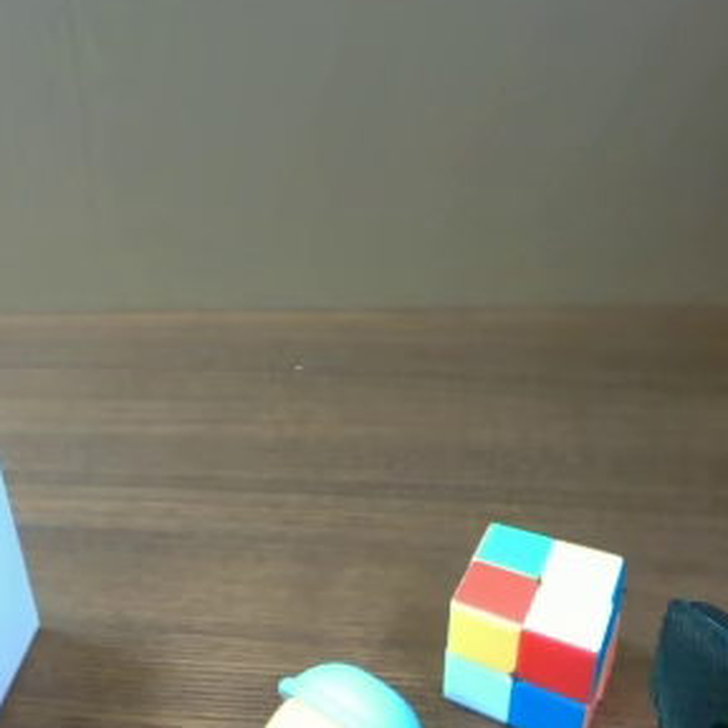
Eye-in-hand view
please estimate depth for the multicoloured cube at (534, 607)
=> 27.7 cm.
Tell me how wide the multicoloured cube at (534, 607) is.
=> 5.1 cm.
